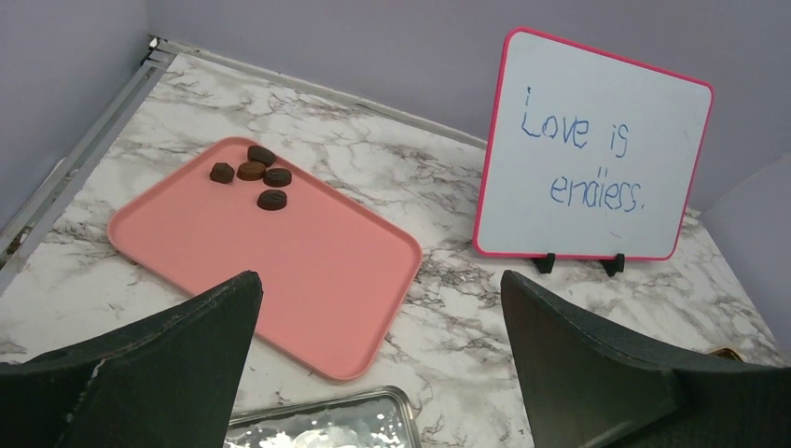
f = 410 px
Q1. Is the pixel column number of the chocolate at pixel x=221, y=175 higher than that of the image's centre column?
A1. No

Q2. Looking at this photo directly, which side of the picture is the chocolate at pixel x=221, y=175 on, right or left?
A2. Left

